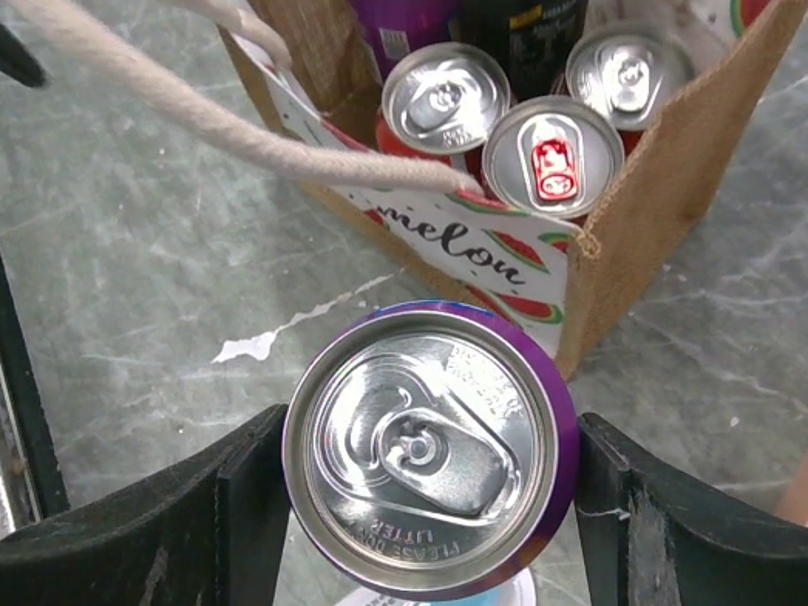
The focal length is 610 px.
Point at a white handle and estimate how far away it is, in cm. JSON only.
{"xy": [317, 166], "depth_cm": 15.9}
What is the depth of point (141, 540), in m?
0.069
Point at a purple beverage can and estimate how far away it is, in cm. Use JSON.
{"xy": [404, 16], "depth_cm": 27.7}
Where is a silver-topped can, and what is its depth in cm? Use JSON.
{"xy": [430, 444], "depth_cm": 11.8}
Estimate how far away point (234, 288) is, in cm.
36.2
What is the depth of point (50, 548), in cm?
5.8
